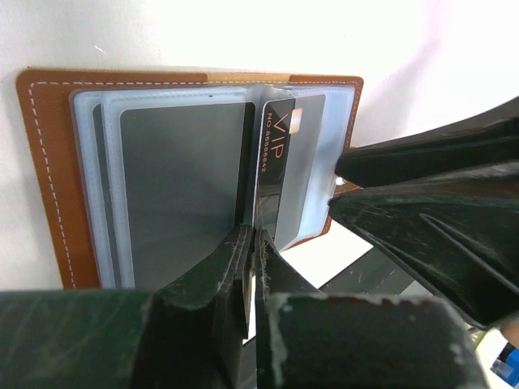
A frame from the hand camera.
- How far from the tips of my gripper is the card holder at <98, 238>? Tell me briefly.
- The gap between the jaw tips and the card holder at <98, 238> is about 6.5 centimeters.
